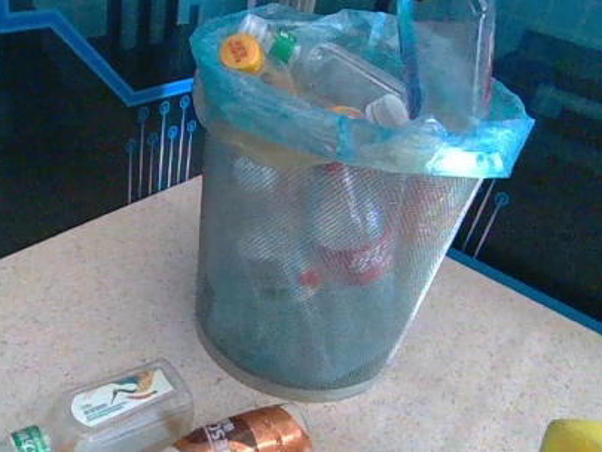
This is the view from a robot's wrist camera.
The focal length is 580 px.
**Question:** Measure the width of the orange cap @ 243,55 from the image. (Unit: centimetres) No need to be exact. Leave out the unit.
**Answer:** 3

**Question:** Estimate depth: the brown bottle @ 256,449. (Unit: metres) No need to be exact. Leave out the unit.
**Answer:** 0.42

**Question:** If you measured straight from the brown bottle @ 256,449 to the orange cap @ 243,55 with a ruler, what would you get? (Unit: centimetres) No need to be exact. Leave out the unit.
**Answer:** 28

